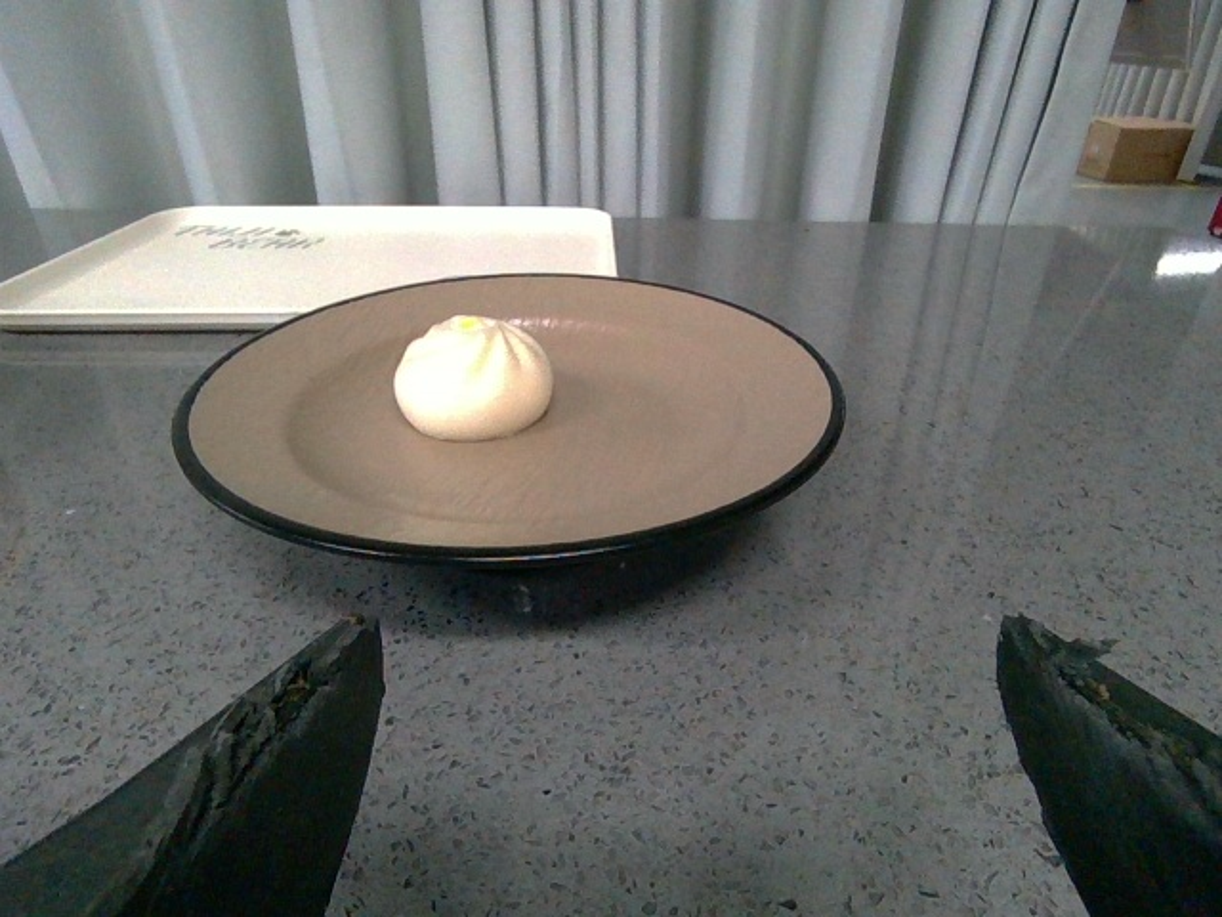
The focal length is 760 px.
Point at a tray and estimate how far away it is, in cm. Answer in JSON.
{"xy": [210, 268], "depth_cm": 53.9}
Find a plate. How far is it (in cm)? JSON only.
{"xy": [694, 411], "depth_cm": 29.3}
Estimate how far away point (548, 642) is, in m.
0.219
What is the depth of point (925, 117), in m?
0.650
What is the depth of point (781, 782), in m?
0.180
